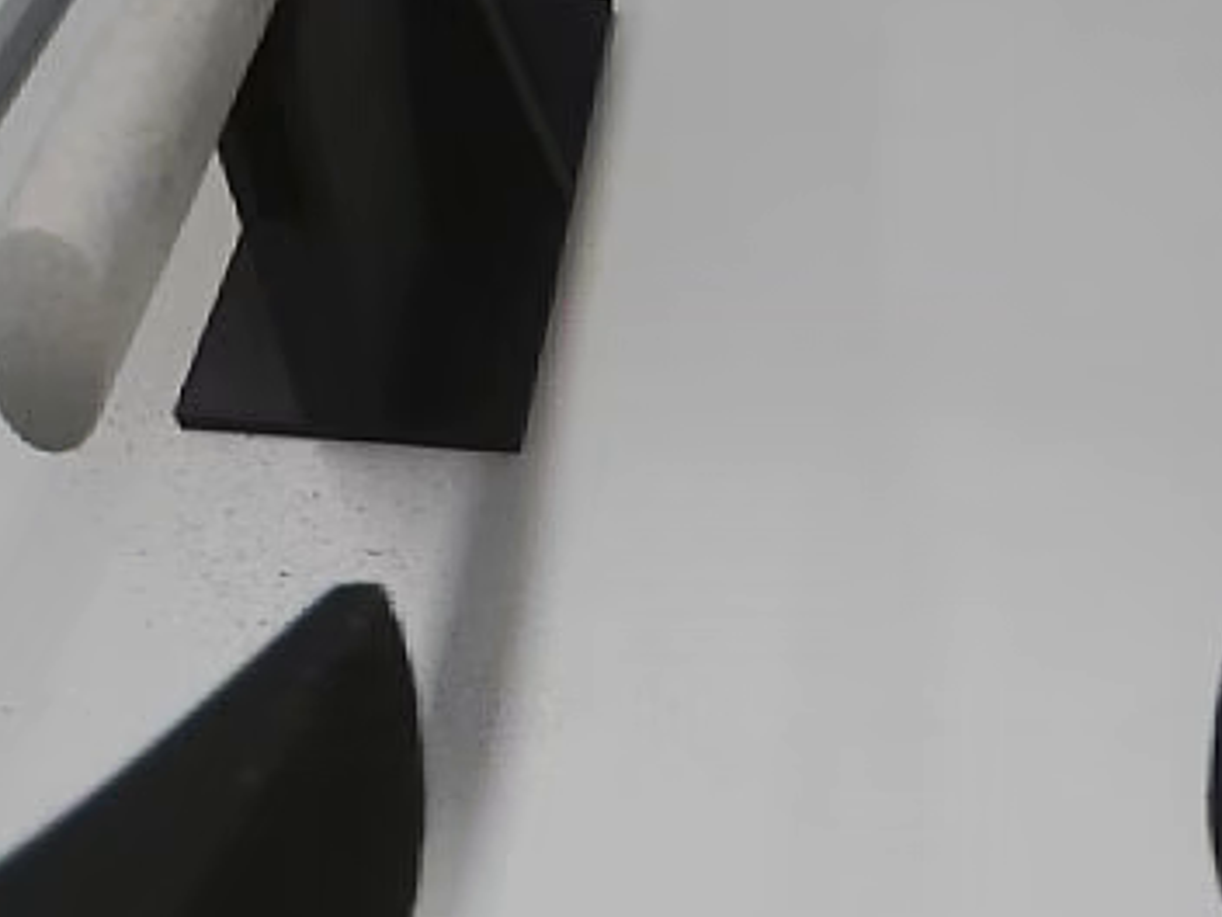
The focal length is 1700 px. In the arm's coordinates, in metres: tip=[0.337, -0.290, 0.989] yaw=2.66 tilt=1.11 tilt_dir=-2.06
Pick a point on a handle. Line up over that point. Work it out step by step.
Handle: pixel (151, 98)
Where the gripper would land: below the image
Gap right in the image ≈ -0.096 m
Gap up in the image ≈ 0.132 m
Image right, in the arm's axes = (cos(yaw), sin(yaw)) = (cos(2.66), sin(2.66)) = (-0.886, 0.463)
Image up, in the arm's axes = (-sin(yaw), cos(yaw)) = (-0.463, -0.886)
Move = gap right × image right + gap up × image up = -0.096 × (-0.886, 0.463) + 0.132 × (-0.463, -0.886) = (0.024, -0.161) m
New position = tip + move = (0.337, -0.290) + (0.024, -0.161) = (0.361, -0.451) m
Distance to move = √(0.024² + (-0.161)²) = 0.163 m
Already lined up (within 0.02 m)? 0.163 ≥ 0.02, so no
